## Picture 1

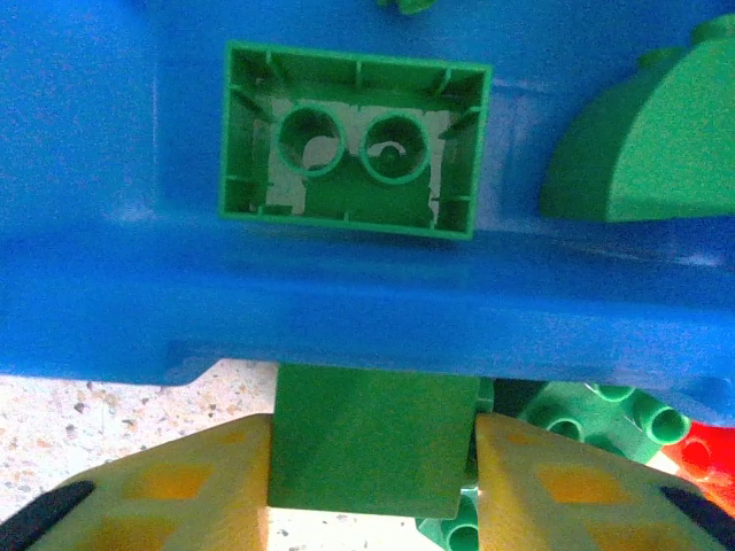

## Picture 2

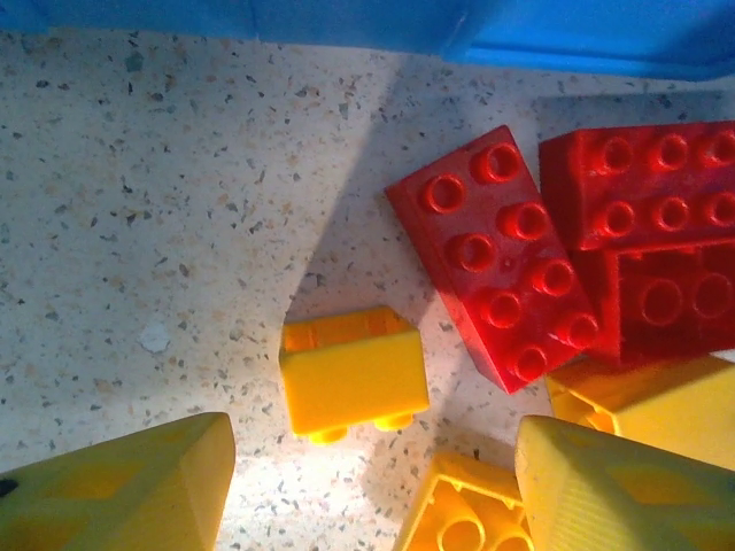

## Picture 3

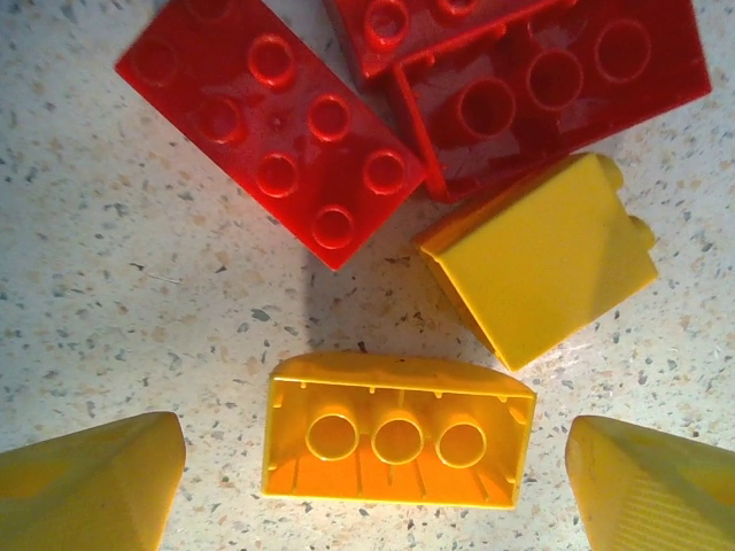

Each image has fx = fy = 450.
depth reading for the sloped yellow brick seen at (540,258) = 9.2cm
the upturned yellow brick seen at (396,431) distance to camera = 11.0cm
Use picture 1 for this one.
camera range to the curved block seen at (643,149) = 7.6cm
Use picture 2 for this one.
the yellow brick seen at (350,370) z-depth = 9.7cm
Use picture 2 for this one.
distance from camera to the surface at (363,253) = 12.7cm
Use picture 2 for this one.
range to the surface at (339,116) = 12.2cm
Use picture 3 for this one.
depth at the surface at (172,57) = 8.8cm
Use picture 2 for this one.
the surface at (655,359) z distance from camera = 12.1cm
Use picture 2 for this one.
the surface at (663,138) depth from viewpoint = 11.3cm
